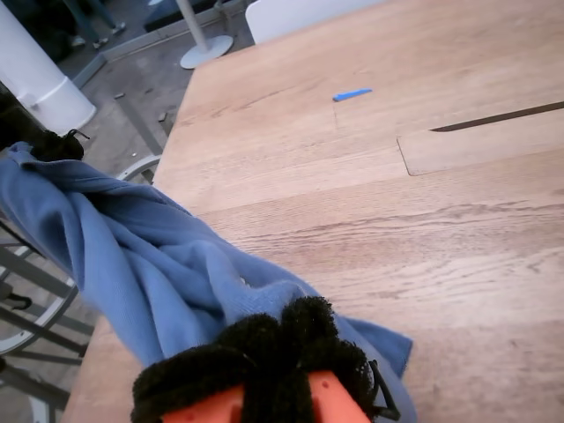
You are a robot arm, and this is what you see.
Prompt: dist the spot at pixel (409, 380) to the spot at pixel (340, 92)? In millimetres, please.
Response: 489 mm

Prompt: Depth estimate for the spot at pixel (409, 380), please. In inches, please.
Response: 11.5 in

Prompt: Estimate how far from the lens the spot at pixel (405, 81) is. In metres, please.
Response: 0.540 m

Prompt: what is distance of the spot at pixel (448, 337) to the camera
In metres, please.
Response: 0.300 m

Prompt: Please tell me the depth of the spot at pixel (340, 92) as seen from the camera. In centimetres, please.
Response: 58.0 cm

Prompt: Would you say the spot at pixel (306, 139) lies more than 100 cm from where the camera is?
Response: No

